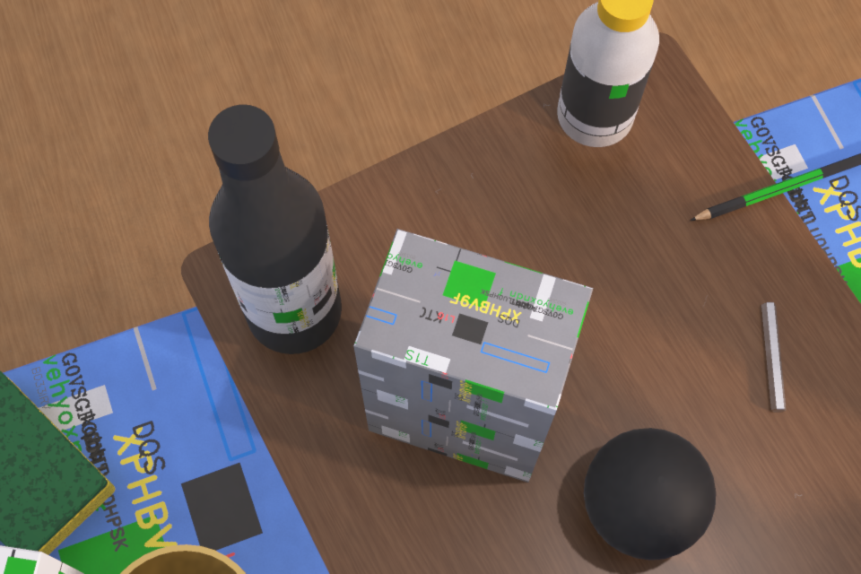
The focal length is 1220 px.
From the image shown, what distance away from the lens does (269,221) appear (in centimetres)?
59.5

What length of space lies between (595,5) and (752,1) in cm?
131.4

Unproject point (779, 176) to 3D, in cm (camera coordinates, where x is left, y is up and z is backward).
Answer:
(-22.8, 7.2, -79.6)

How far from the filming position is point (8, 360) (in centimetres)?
171.0

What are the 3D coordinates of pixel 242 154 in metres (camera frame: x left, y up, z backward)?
(0.083, 0.059, -0.542)

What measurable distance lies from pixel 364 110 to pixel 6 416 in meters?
1.201

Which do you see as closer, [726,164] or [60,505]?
[60,505]

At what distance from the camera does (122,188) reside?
1.805 m

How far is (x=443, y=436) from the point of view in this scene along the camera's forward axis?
2.248 feet

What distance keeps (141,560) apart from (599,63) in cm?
37.6

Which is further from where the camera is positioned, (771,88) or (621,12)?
(771,88)

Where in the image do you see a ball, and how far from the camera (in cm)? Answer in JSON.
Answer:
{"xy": [649, 493], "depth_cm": 64.9}

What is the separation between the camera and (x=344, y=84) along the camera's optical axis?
1.868 m

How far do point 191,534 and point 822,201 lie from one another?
44.8 cm

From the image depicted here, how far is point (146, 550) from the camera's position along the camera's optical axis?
0.709 meters

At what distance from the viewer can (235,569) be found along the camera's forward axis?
594mm

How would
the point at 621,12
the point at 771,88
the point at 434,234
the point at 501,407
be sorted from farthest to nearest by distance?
the point at 771,88 → the point at 434,234 → the point at 621,12 → the point at 501,407

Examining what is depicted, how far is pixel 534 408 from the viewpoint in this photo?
0.577 metres
